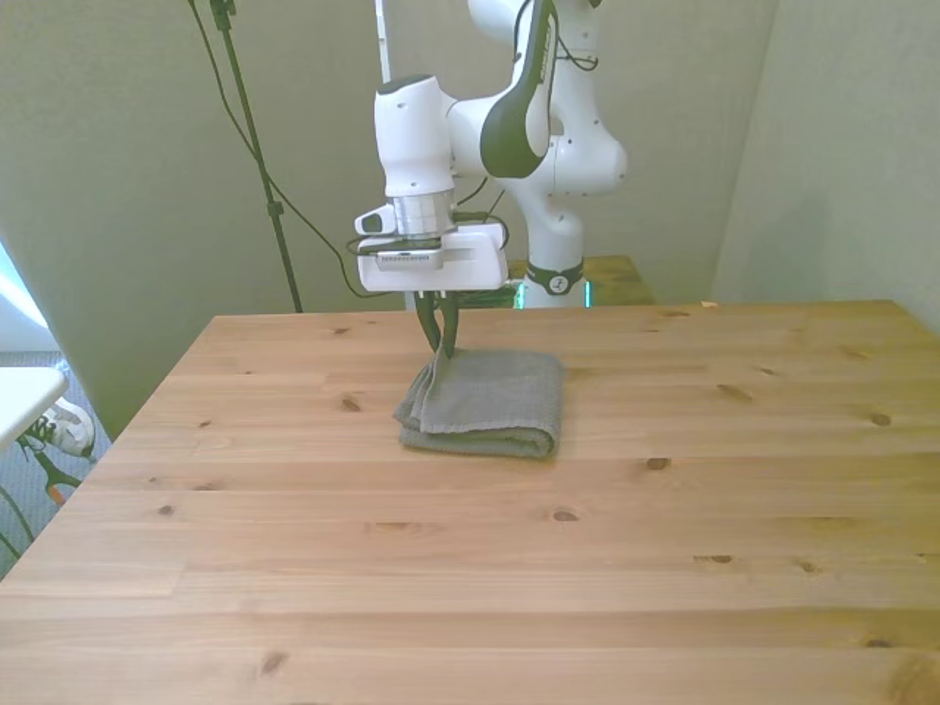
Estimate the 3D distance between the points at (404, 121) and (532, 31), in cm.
20.9
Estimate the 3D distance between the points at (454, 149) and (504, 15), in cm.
19.5
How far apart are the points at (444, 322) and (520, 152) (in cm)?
23.7
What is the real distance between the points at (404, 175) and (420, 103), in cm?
8.1
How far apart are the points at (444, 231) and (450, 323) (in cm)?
12.6
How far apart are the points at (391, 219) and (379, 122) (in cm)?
11.1
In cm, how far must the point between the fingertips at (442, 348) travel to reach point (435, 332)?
2.5
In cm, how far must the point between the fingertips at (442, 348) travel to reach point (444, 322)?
4.7
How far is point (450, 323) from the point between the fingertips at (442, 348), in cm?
4.8
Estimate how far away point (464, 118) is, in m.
0.702
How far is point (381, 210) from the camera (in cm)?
71.6
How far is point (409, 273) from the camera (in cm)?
75.8
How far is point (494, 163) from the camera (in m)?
0.700
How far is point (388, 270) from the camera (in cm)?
76.6
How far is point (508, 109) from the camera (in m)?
0.669
